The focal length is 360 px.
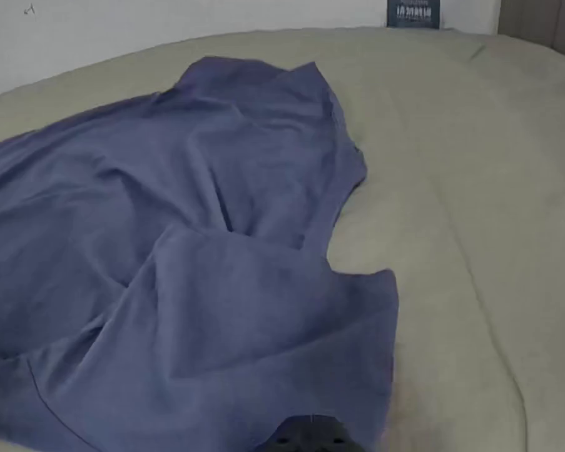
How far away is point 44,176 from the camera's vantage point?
374 millimetres

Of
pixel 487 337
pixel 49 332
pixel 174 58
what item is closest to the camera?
pixel 487 337

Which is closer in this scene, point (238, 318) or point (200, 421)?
point (200, 421)

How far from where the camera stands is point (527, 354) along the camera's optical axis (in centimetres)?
16.9

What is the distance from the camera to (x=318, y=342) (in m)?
0.19

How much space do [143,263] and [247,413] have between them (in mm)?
143

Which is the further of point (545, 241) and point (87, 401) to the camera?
point (545, 241)

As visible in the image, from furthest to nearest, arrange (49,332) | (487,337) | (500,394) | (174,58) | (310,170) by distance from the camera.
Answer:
1. (174,58)
2. (310,170)
3. (49,332)
4. (487,337)
5. (500,394)

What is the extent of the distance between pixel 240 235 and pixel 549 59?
76.3 cm

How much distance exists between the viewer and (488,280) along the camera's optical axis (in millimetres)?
214

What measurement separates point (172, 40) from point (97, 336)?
3.626 feet

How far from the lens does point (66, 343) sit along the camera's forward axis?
204mm

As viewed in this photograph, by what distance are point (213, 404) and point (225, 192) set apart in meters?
0.18

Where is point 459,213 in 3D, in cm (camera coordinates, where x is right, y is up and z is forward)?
(14.3, 1.2, 26.5)

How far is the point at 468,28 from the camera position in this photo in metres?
0.97

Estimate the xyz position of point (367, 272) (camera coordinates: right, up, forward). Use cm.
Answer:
(5.7, -3.1, 23.2)

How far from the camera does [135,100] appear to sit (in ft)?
1.56

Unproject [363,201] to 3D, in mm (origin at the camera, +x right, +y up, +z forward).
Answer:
(67, 21, 287)

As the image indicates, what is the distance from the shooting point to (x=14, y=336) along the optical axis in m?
0.22

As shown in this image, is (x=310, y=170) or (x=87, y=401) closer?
(x=87, y=401)

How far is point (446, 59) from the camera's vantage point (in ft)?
1.89

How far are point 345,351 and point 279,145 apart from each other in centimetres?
23.1

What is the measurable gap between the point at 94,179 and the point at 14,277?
0.434 ft
